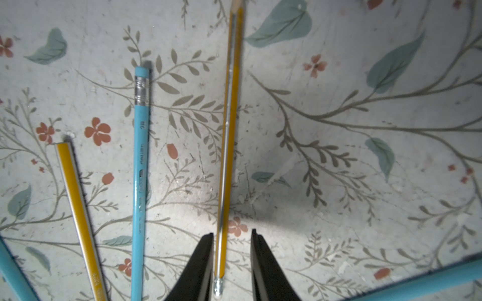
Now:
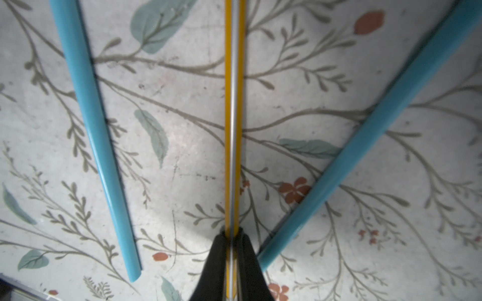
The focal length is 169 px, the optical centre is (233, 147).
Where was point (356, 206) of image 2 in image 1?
[168, 266]
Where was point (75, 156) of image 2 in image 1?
[4, 281]
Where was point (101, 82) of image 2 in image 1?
[4, 239]
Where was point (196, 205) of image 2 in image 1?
[79, 292]
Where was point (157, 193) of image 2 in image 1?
[55, 291]
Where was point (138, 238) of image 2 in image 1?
out of view
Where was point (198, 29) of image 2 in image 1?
[37, 203]
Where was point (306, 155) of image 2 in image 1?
[121, 245]
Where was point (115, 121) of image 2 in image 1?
[17, 256]
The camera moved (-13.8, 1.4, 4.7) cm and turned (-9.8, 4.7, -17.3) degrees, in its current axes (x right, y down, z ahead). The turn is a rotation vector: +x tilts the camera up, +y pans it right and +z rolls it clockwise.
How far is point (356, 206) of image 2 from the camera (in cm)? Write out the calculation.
Match in image 1: (168, 266)
Lens distortion: small, but non-square pixels can throw off triangulation
Depth by eye ≈ 8.3 cm
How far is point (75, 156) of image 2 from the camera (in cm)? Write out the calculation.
Match in image 1: (4, 281)
Lens distortion: small, but non-square pixels can throw off triangulation
Depth by eye ≈ 8.6 cm
